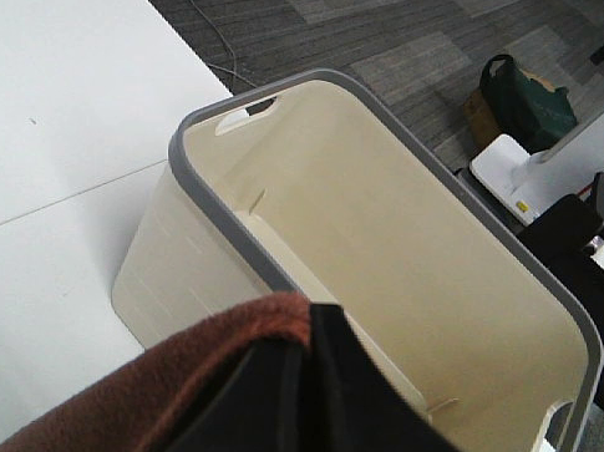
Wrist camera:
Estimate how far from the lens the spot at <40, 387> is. about 49.7 cm
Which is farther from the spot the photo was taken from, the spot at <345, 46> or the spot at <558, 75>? the spot at <558, 75>
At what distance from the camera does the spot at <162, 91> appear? about 76.8 cm
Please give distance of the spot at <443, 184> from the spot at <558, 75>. about 348.2 cm
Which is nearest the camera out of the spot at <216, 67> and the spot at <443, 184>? the spot at <443, 184>
